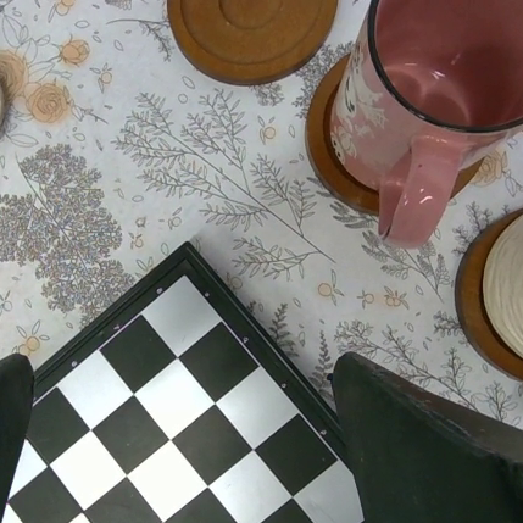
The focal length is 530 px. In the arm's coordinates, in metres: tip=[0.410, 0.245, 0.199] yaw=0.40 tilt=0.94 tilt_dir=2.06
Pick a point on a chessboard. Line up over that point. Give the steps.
Chessboard: at (151, 488)
Spot straight below the gripper: (222, 346)
Gap right in the image ≈ -0.044 m
Gap up in the image ≈ -0.087 m
Image right, in the arm's axes = (cos(yaw), sin(yaw)) = (cos(0.40), sin(0.40)) = (0.921, 0.389)
Image up, in the arm's axes = (-sin(yaw), cos(yaw)) = (-0.389, 0.921)
Move = gap right × image right + gap up × image up = -0.044 × (0.921, 0.389) + (-0.087) × (-0.389, 0.921) = (-0.007, -0.097) m
Target = tip + move = (0.410, 0.245) + (-0.007, -0.097) = (0.403, 0.148) m
Distance to move = √((-0.007)² + (-0.097)²) = 0.097 m
Lined up already (within 0.02 m)? 0.097 ≥ 0.02, so no
